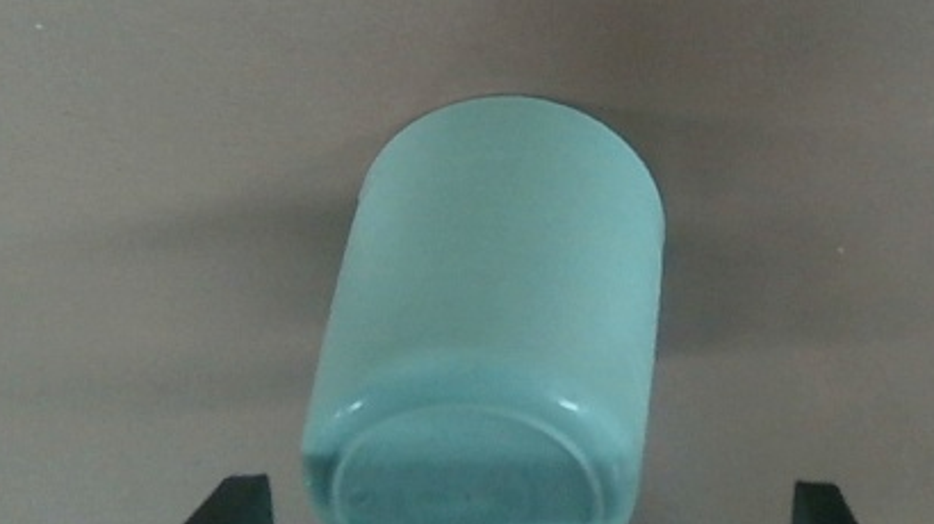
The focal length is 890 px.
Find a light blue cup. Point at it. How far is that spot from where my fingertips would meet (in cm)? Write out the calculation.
Where the fingertips would meet: at (542, 502), depth ≈ 16.4 cm
Light blue cup: at (481, 395), depth ≈ 13.3 cm
Ahead = object depth − fingertip depth = 13.3 − 16.4 = -3.1 cm
Right of the fingertips ≈ -0.7 cm
Down from the fingertips ≈ -2.7 cm
Distance = √(ahead² + right² + down²) = √((-3.1)² + (-0.7)² + (-2.7)²) = 4.2 cm
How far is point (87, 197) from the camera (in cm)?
21.1
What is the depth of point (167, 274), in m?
0.221
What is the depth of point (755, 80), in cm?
19.9
